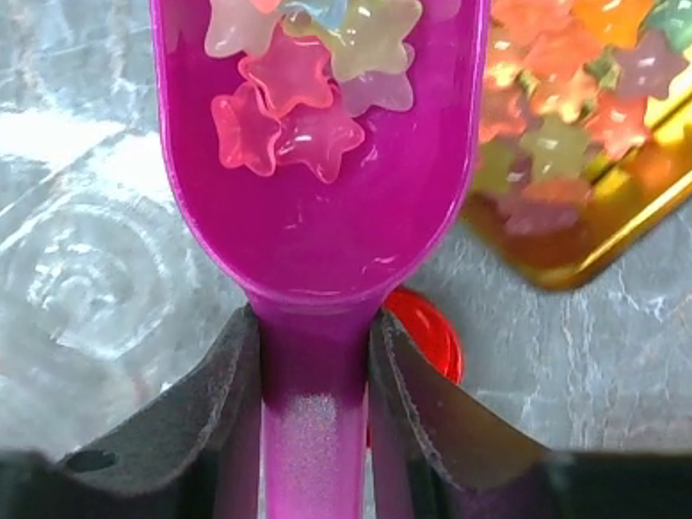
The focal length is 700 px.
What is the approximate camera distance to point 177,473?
70mm

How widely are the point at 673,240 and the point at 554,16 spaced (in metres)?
0.105

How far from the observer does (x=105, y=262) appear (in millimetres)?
244

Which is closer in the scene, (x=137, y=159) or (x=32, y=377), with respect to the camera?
(x=137, y=159)

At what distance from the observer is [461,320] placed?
0.862 feet

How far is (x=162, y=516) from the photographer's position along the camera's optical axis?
50 mm

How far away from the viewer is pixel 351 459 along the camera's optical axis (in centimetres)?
14.6

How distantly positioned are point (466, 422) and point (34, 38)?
19.4cm

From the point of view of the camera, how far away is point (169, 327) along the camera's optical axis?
255 mm

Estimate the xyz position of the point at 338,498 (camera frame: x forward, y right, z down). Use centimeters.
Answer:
(14.8, -0.2, 5.1)

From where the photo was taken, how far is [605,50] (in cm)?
20.6

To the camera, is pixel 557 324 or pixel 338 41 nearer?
pixel 338 41

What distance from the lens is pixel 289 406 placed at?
140 mm

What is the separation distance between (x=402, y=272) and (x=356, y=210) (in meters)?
0.014

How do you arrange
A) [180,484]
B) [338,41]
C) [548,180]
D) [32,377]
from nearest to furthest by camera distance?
[180,484], [338,41], [548,180], [32,377]

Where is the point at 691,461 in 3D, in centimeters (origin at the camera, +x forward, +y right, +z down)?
(3.6, 1.7, 1.0)

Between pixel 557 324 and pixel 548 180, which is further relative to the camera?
pixel 557 324

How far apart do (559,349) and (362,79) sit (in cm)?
18.2

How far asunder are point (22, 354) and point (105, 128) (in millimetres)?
92

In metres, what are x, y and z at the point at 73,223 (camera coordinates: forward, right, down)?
(0.239, -0.095, -0.013)

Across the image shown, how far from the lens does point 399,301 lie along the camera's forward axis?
0.249 metres

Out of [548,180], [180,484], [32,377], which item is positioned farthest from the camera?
[32,377]

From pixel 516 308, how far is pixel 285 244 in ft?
0.511
